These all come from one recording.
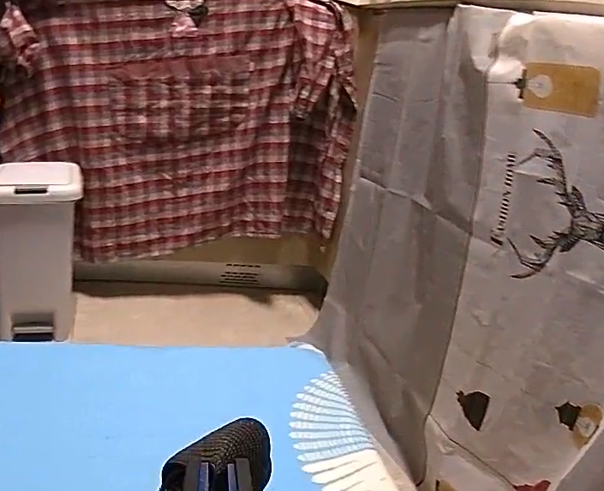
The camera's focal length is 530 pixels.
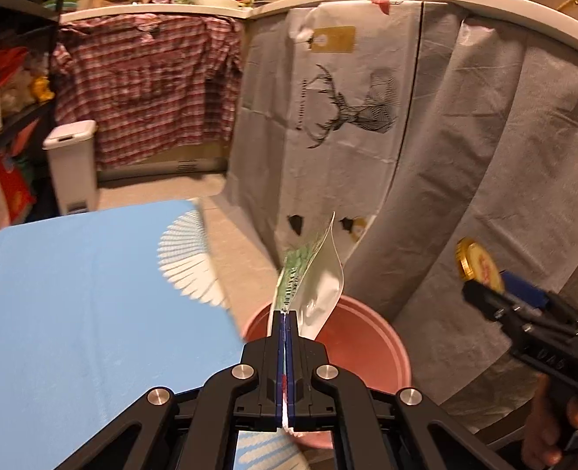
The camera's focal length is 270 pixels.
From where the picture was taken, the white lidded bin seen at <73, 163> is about 708 millimeters away.
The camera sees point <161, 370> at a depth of 232 millimeters.
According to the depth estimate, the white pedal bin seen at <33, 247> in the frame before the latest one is 926 millimeters from the camera.
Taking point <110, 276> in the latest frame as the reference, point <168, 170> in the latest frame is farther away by 893 millimeters.
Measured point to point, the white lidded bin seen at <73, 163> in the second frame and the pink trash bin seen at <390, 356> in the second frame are 1086 millimeters apart.
